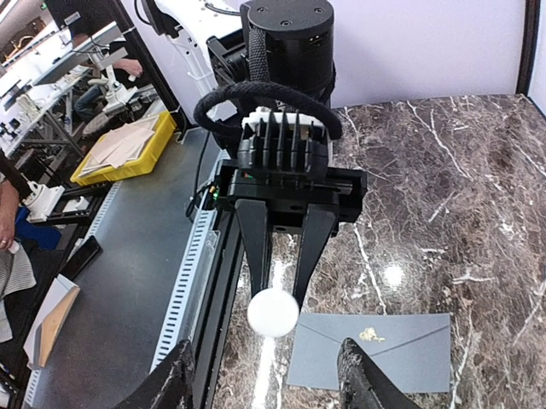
L/R offset from the fingertips to the small white cap @ x=274, y=310: 0.3 cm to the right
the small white cap @ x=274, y=310 along-axis offset from the fingertips: 2.4 cm
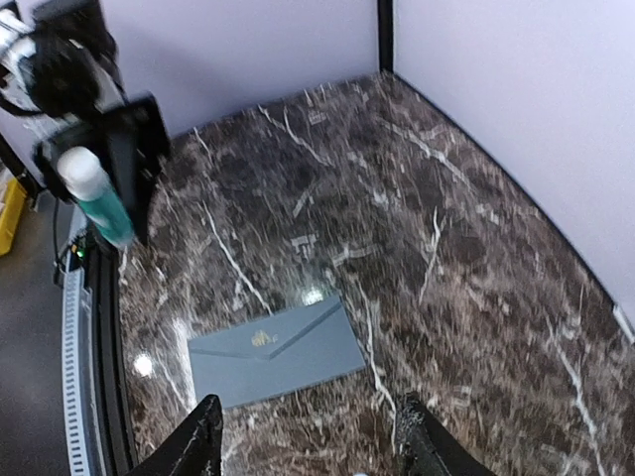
L/R offset from the fingertips to the white cap @ x=82, y=174: 10.1 cm to the left
the white cap @ x=82, y=174 along-axis offset from the fingertips: 6.5 cm
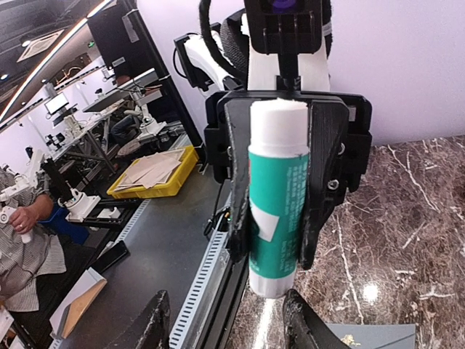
L/R offset from the fingertips to the glue stick @ x=278, y=149: 1.5 cm to the right
the glue stick @ x=278, y=149 along-axis offset from the fingertips: 0.6 cm
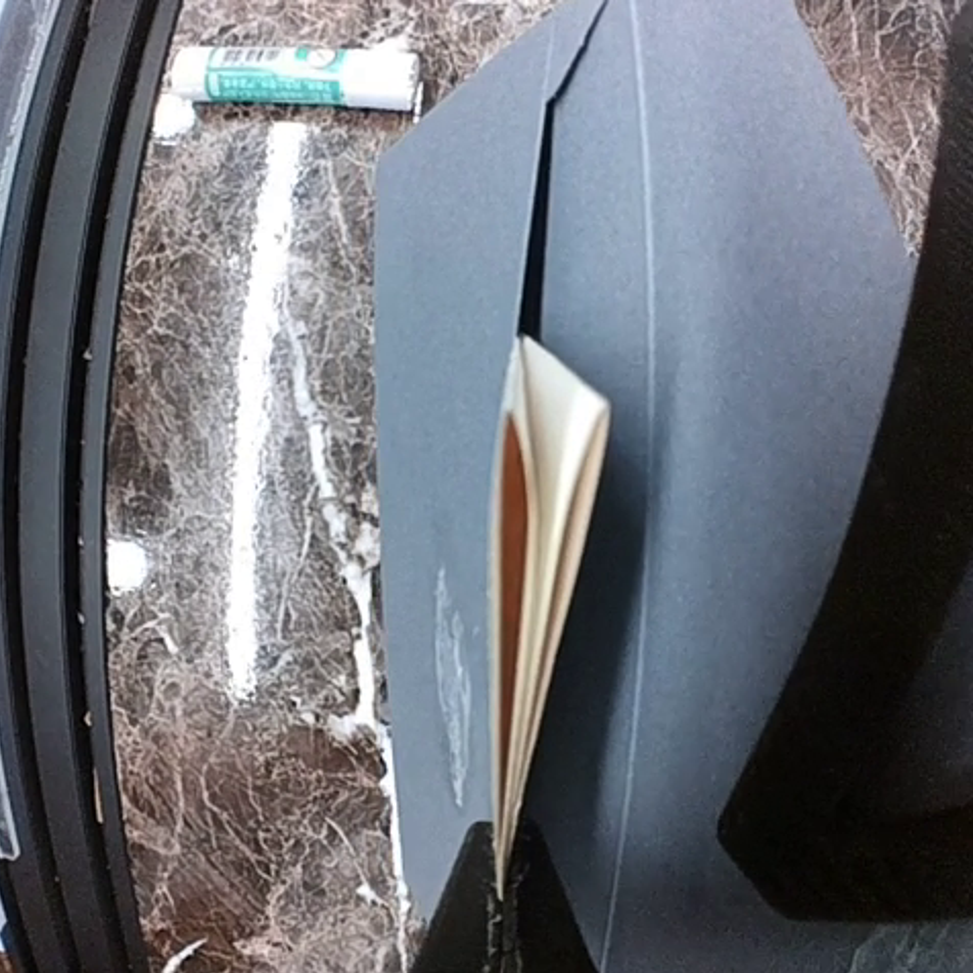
L/R offset from the fingertips to the green-and-white glue stick @ x=299, y=76: 6.4 cm to the left
the green-and-white glue stick @ x=299, y=76 along-axis offset from the fingertips: 16.4 cm
